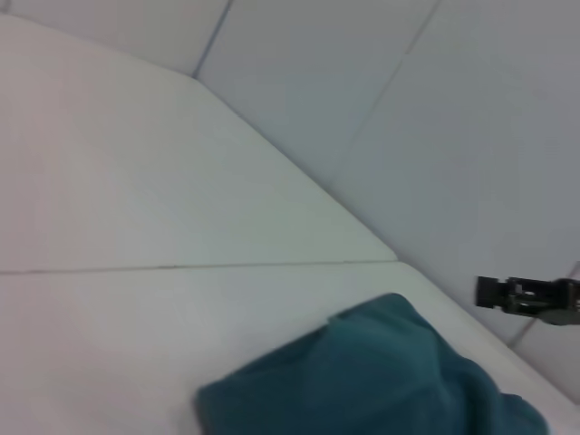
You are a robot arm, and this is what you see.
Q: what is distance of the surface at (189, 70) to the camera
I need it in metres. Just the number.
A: 1.112
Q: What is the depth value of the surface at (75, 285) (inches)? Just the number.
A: 14.8
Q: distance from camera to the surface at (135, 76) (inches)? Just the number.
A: 35.7
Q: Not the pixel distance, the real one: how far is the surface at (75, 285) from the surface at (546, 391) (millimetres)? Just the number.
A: 584
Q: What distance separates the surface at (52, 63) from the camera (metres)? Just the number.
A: 0.741
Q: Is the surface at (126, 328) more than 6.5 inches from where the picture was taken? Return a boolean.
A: True
